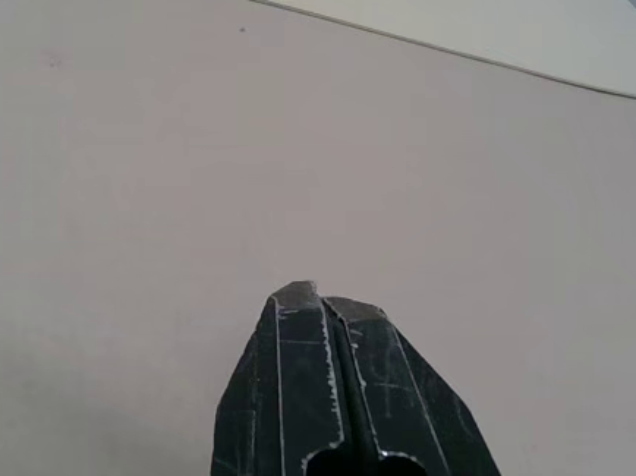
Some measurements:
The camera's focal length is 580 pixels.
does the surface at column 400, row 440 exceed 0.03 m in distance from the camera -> Yes
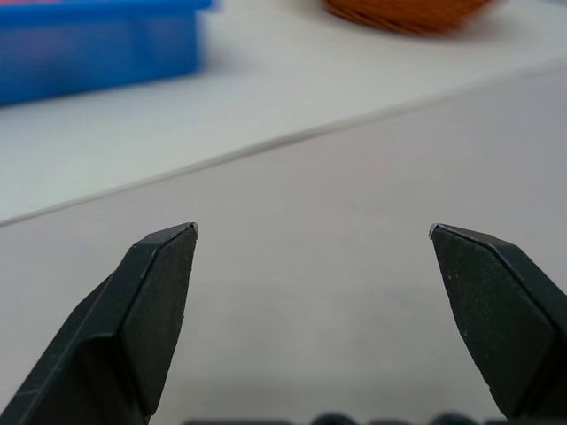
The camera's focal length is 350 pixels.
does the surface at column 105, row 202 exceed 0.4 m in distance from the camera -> No
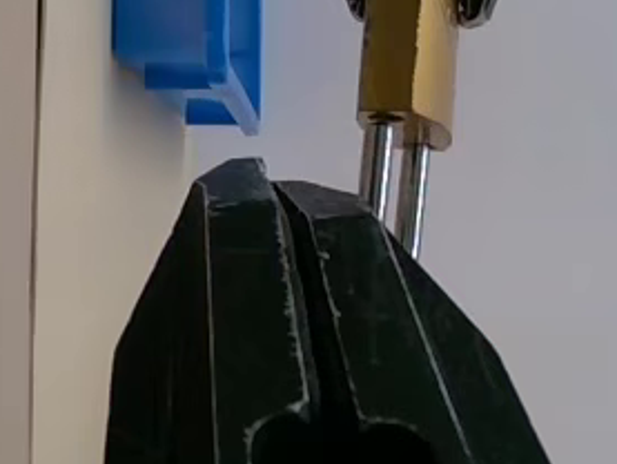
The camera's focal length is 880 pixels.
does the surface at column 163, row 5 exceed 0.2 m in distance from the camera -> Yes
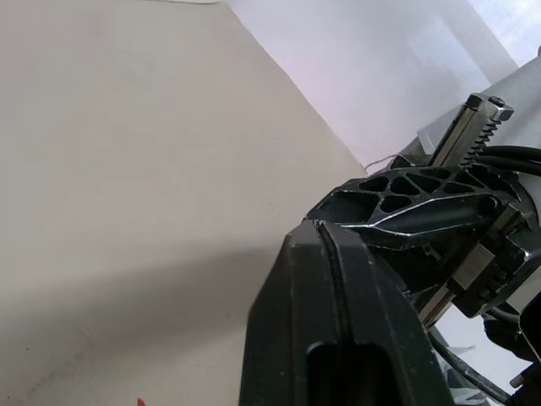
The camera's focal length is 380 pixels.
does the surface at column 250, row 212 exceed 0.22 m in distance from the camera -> Yes
